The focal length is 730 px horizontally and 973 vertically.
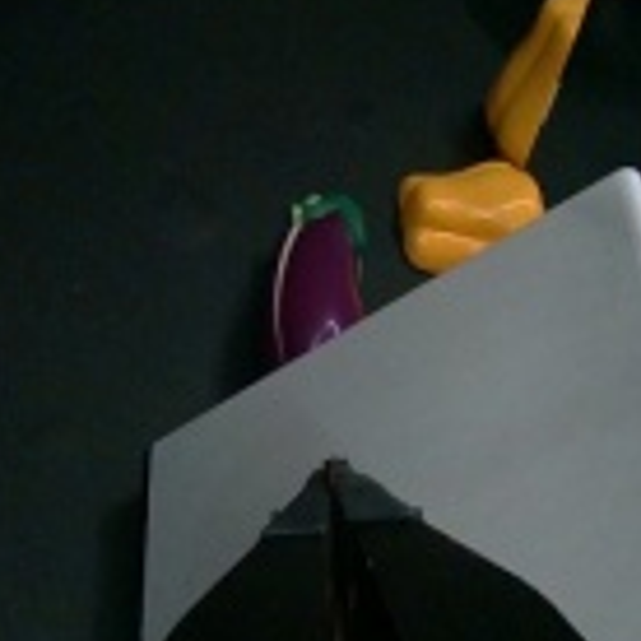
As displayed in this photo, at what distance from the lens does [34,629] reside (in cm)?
19.9

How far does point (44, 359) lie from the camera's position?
9.11 inches

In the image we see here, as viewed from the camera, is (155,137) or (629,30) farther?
(629,30)

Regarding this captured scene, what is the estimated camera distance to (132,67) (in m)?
0.291

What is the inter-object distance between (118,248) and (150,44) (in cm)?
7.7

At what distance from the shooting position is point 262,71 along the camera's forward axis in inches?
12.27

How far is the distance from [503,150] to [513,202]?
41 millimetres

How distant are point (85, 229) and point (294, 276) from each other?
3.00 inches

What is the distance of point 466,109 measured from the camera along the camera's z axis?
34.4cm

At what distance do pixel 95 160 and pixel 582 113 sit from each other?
239mm

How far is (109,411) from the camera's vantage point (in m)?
0.231

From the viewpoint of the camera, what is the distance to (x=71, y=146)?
267mm

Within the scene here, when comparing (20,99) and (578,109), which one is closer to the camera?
(20,99)

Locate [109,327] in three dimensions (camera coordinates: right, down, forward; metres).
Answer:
(-0.070, 0.002, 0.243)

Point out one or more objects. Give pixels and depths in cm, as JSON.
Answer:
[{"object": "yellow pepper", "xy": [466, 220], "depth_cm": 29.1}, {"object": "purple eggplant", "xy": [318, 271], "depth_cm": 23.9}]

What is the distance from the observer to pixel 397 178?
31.2 cm

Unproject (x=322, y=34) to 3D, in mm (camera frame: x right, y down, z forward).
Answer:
(1, -95, 333)
